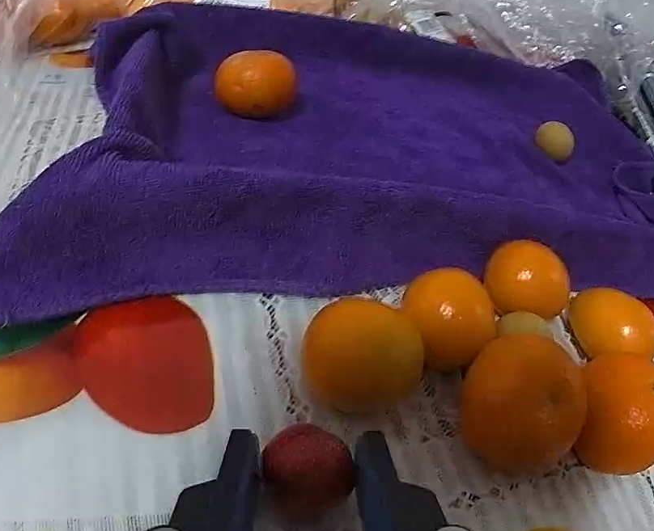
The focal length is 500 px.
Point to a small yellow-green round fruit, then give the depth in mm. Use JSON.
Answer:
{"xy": [554, 139], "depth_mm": 288}

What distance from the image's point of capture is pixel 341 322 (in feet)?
0.436

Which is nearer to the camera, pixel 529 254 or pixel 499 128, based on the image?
pixel 529 254

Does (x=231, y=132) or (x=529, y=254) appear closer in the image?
(x=529, y=254)

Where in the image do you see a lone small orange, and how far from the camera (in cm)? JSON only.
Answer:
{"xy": [254, 84], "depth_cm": 22.9}

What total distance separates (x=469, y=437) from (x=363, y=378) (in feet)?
0.122

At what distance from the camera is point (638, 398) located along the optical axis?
12.7 cm

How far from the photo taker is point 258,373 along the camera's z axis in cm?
14.4

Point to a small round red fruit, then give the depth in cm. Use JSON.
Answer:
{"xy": [308, 470], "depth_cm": 10.7}

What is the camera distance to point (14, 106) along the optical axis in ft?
0.743

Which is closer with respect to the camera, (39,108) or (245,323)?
(245,323)

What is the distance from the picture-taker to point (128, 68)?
0.664 ft

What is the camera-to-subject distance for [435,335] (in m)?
0.145

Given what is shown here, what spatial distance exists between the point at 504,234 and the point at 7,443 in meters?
0.179

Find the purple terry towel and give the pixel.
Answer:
(354,179)

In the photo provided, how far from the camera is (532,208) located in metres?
0.180

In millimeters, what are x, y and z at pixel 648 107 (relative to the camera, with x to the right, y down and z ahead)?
(292, -151, 369)

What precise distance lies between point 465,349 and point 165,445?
0.091 m

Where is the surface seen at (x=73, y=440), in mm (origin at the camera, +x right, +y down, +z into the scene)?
(-67, 45, 113)

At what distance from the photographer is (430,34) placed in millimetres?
356

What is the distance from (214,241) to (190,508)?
8.9 cm
